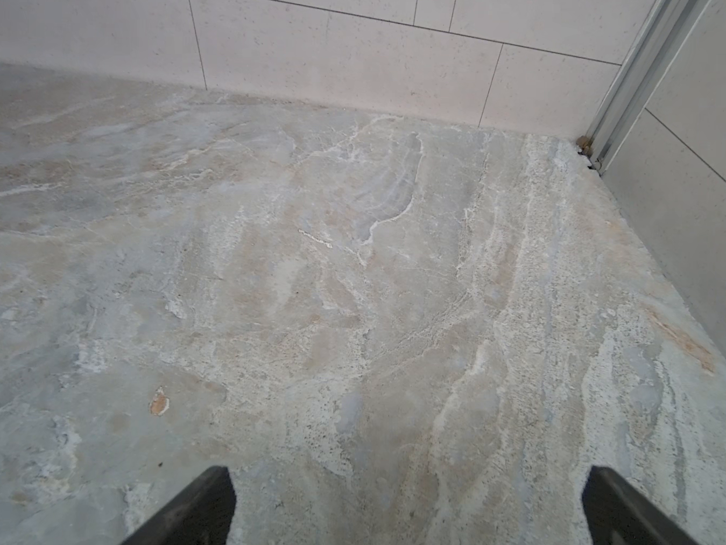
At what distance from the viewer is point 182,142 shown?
1.040ft

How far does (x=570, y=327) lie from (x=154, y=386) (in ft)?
0.784

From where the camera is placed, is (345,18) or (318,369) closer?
(318,369)

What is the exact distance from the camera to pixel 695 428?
0.185 m

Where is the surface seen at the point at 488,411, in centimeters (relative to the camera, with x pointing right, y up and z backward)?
(6.7, -6.9, -18.4)

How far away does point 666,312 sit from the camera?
241 millimetres

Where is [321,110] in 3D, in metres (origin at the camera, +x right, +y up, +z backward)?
(-0.041, 0.154, -0.381)

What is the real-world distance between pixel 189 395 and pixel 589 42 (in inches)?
18.73

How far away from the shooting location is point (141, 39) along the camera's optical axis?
0.392 m

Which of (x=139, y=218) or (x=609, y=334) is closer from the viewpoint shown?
(x=609, y=334)

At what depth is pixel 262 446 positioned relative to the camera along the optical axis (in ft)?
0.551

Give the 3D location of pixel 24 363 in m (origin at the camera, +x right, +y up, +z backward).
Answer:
(-0.156, -0.039, -0.188)

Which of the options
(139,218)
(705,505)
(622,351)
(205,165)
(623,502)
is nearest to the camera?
(623,502)

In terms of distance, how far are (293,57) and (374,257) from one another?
0.262 meters

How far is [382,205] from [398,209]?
0.042 ft

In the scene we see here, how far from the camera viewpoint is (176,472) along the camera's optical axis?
160 millimetres

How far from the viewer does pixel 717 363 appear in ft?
0.707

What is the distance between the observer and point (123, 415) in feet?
0.571

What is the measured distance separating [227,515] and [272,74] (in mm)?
409

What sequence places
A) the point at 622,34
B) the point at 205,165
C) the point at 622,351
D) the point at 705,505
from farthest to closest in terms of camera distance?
the point at 622,34 > the point at 205,165 > the point at 622,351 > the point at 705,505

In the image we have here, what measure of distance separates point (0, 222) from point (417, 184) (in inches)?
10.76

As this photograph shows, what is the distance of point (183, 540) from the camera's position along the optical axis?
0.256ft
